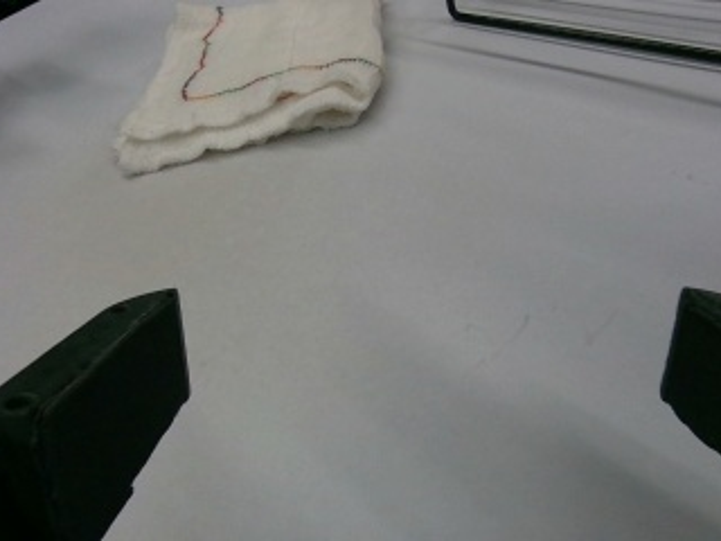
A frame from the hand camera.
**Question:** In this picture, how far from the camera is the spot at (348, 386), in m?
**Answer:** Approx. 0.150 m

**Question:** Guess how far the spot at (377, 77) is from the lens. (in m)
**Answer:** Approx. 0.235 m

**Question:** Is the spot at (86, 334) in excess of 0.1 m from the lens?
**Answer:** No

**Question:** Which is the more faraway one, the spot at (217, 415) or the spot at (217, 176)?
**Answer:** The spot at (217, 176)

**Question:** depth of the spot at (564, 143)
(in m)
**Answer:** Approx. 0.191 m

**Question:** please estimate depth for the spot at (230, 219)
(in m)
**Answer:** Approx. 0.215 m

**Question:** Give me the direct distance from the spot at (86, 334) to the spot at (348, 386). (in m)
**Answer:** Approx. 0.088 m

